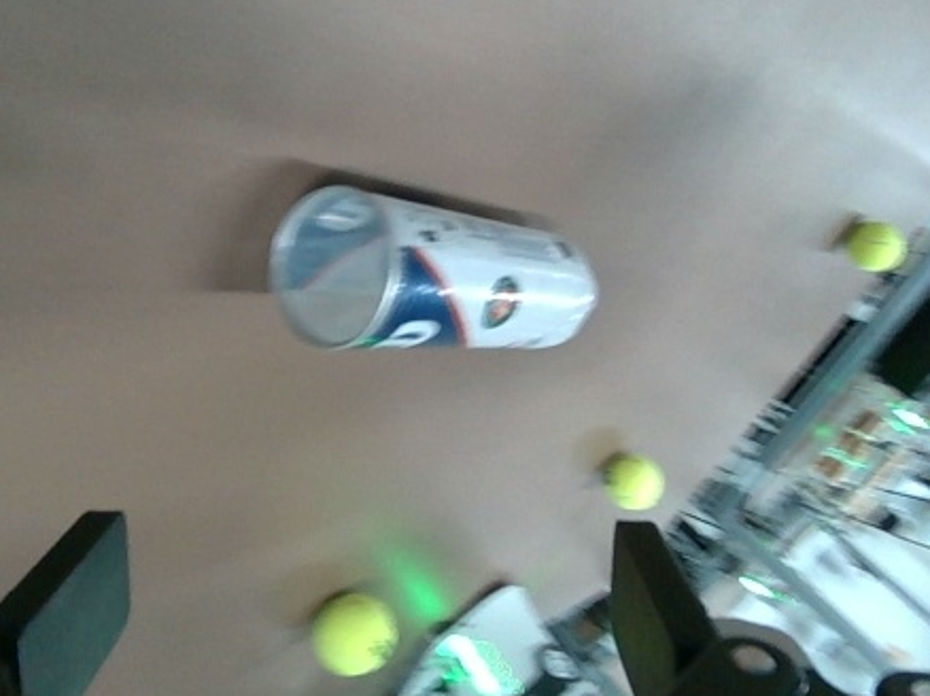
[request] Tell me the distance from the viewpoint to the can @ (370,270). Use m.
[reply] Roughly 0.369 m from the viewpoint.
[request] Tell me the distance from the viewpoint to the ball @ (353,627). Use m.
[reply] Roughly 0.695 m from the viewpoint.
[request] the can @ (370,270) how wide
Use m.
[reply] Maybe 0.067 m.
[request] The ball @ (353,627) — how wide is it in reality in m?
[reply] Probably around 0.075 m.
